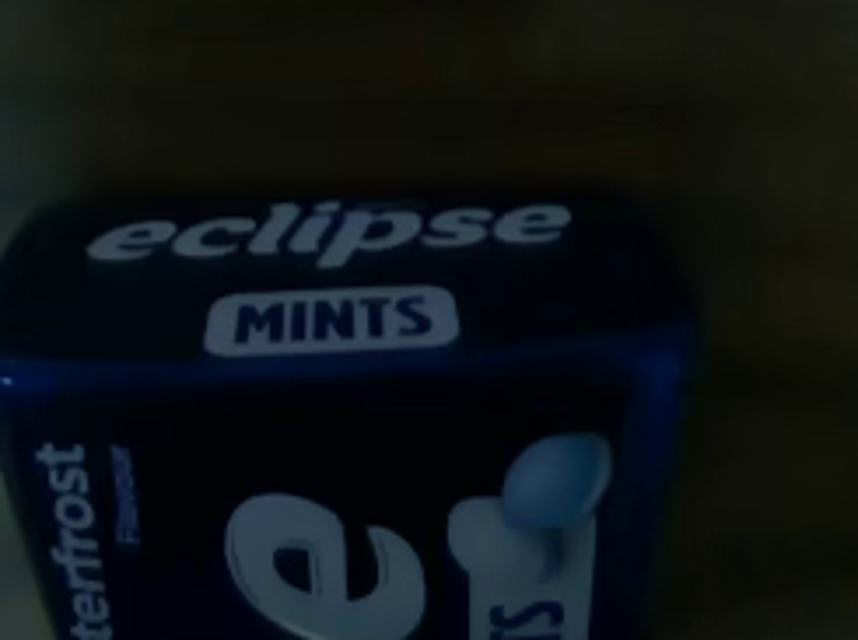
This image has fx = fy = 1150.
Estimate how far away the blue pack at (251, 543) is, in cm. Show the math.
Actual size ≈ 3.5 cm
Edges: (29, 543), (649, 543)
Size in pixels = 649 - 29 = 620 px
Distance = focal length * actual size / size in pixels = 1150 * 3.5 / 620 = 6.5 cm
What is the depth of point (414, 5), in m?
0.07
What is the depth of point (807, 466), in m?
0.09
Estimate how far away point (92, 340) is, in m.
0.06
